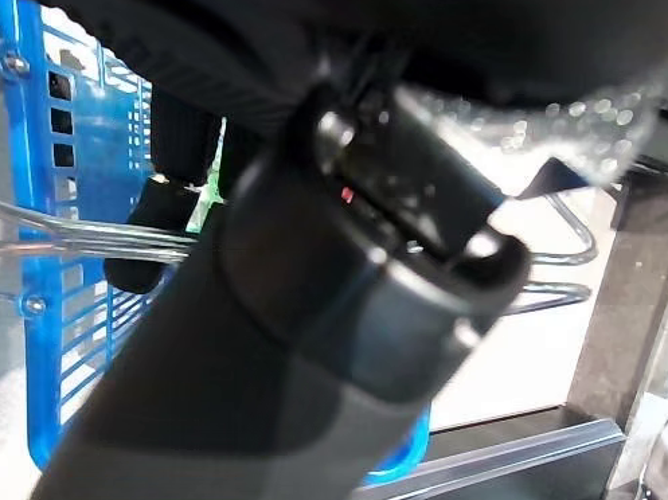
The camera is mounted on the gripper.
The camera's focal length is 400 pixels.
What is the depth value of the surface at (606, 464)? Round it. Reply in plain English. From where the picture was taken, the surface at (606, 464) is about 86cm away.
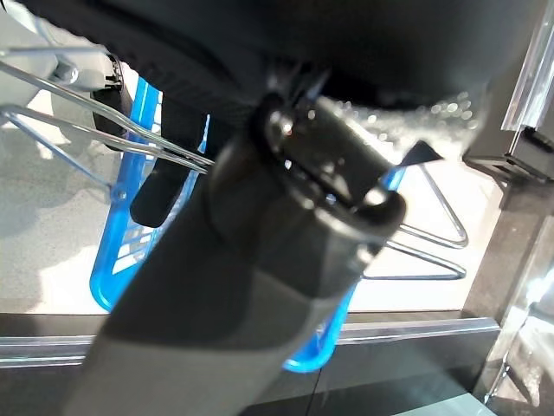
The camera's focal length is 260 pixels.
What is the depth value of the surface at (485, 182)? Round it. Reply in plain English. From where the picture was taken, the surface at (485, 182) is about 95cm away.
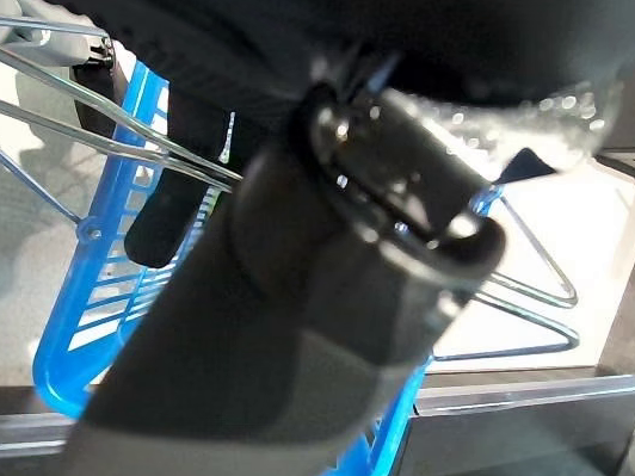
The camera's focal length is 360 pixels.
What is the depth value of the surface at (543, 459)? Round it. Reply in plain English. From where the picture was taken, the surface at (543, 459) is about 79cm away.
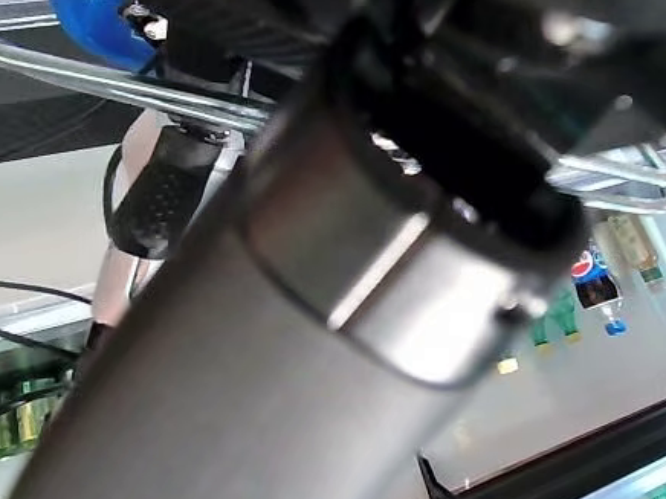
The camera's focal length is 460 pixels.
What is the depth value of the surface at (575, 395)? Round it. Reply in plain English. From where the picture was taken, the surface at (575, 395) is about 87cm away.
